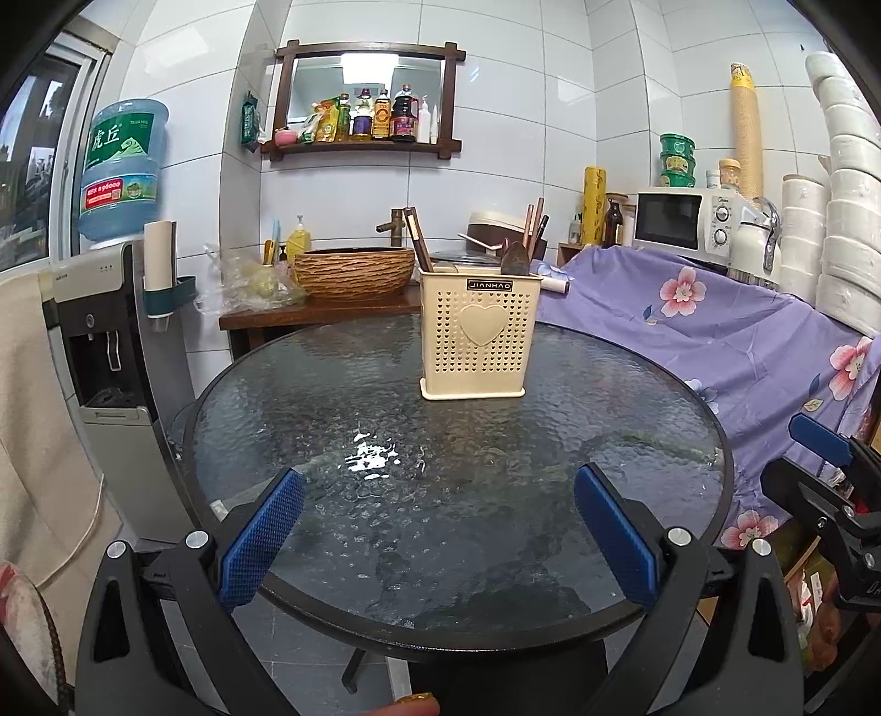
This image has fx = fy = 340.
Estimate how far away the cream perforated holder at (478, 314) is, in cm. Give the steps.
Actual size ≈ 13.4 cm
Edge pixels: (422, 332), (532, 332)
Apparent size = 532 - 422 = 110 px
Distance = focal length * actual size / apparent size = 340 * 13.4 / 110 = 41.4 cm
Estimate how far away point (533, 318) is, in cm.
39.3
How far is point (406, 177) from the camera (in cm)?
117.2
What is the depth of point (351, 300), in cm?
92.9
